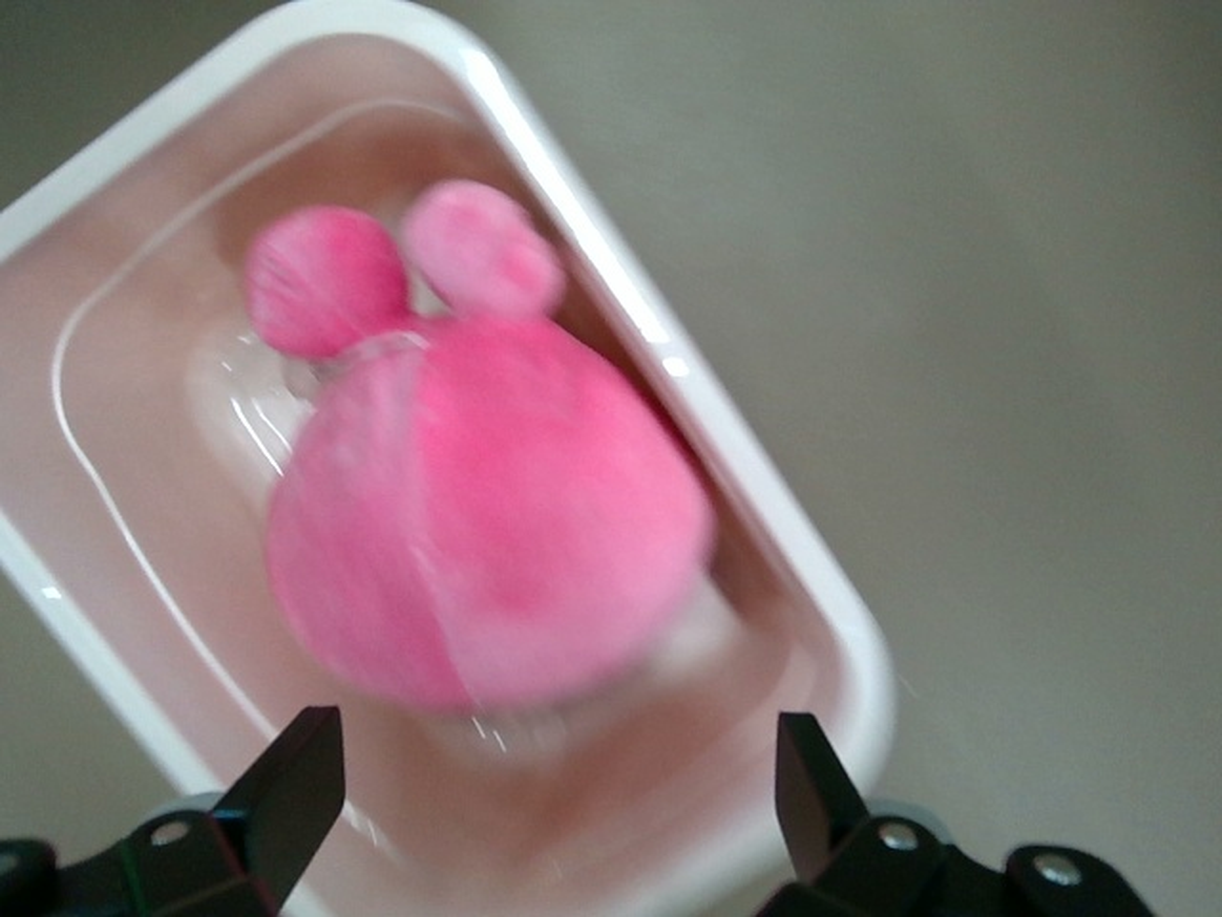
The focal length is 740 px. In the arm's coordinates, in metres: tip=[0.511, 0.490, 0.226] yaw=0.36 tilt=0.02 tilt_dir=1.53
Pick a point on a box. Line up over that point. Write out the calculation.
Box: pixel (631, 325)
Where the gripper would land: (579, 616)
Offset right in the picture ~ 0.020 m
Offset up in the picture ~ 0.097 m
Picture right, in the arm's axes = (cos(yaw), sin(yaw)) = (cos(0.36), sin(0.36)) = (0.936, 0.352)
Picture up, in the arm's axes = (-sin(yaw), cos(yaw)) = (-0.352, 0.936)
Move = offset right * picture right + offset up * picture up = 0.020 * (0.936, 0.352) + 0.097 * (-0.352, 0.936) = (-0.015, 0.098) m
New position = tip + move = (0.511, 0.490) + (-0.015, 0.098) = (0.496, 0.588) m
Distance to move = sqrt((-0.015)**2 + 0.098**2) = 0.099 m
Already lined up (within 0.02 m)? 0.099 >= 0.02, so no
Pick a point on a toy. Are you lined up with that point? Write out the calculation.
Toy: pixel (478, 533)
Where the gripper would land: (579, 616)
Offset right in the picture ~ -0.031 m
Offset up in the picture ~ 0.030 m
Picture right, in the arm's axes = (cos(yaw), sin(yaw)) = (cos(0.36), sin(0.36)) = (0.936, 0.352)
Picture up, in the arm's axes = (-sin(yaw), cos(yaw)) = (-0.352, 0.936)
Move = offset right * picture right + offset up * picture up = -0.031 * (0.936, 0.352) + 0.030 * (-0.352, 0.936) = (-0.040, 0.017) m
New position = tip + move = (0.511, 0.490) + (-0.040, 0.017) = (0.471, 0.507) m
Distance to move = sqrt((-0.040)**2 + 0.017**2) = 0.043 m
Lined up (within 0.02 m)? 0.043 >= 0.02, so no
